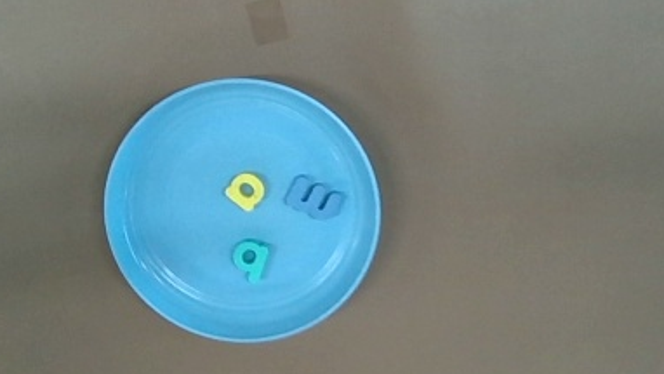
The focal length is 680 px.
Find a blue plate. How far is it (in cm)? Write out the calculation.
Location: (186, 267)
Edges: (103, 210), (381, 210)
Apparent size = 381 - 103 = 278 px
Actual size ≈ 19.9 cm
Distance = focal length × actual size / apparent size = 680 × 19.9 / 278 = 48.7 cm
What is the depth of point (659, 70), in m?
0.48
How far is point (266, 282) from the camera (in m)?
0.52
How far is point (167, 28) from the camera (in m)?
0.47
